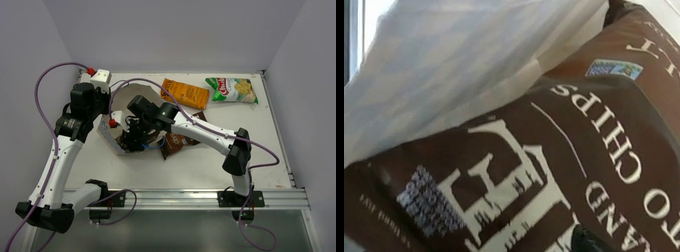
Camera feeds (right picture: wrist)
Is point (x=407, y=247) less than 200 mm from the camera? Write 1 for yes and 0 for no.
1
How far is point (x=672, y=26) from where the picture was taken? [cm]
33.9 cm
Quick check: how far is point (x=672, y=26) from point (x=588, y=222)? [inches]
9.7 in
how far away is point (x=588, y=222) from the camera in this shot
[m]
0.142 m
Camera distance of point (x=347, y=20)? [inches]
13.7 in
